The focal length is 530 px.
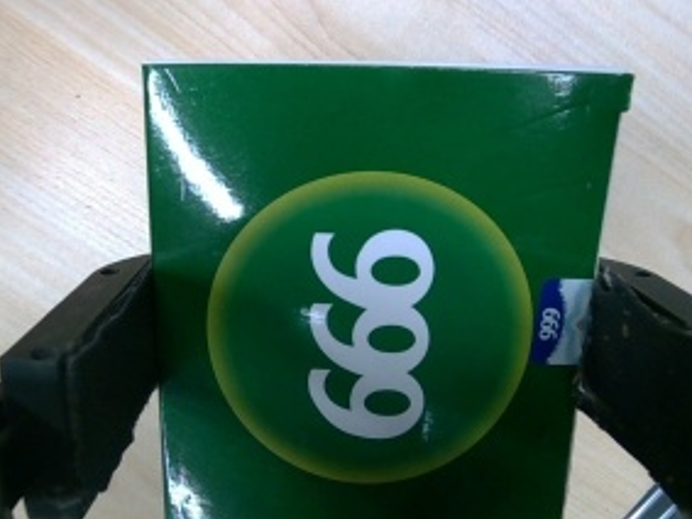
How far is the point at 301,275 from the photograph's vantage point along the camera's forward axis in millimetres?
86

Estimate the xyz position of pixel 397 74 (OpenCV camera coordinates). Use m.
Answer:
(0.007, -0.027, 0.078)

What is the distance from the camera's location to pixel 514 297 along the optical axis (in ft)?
0.28

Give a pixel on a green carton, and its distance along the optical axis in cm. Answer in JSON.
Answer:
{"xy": [375, 177], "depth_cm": 8.2}

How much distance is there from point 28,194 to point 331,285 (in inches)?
5.36

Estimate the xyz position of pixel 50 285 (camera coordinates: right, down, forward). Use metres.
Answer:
(-0.103, 0.009, 0.178)

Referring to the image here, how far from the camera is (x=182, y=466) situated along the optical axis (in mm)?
96

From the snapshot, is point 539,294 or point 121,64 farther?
point 121,64

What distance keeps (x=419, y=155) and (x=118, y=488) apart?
18.0 centimetres

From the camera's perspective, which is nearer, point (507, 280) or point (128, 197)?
point (507, 280)

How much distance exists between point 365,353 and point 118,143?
123 mm

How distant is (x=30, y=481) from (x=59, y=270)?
0.417 feet

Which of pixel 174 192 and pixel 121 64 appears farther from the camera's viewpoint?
pixel 121 64

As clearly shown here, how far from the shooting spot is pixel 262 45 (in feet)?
0.54

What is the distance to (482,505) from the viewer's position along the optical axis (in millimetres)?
94

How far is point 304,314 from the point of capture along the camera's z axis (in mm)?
88

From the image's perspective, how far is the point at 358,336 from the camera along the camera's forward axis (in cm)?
8.8

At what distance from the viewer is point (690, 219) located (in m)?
0.18
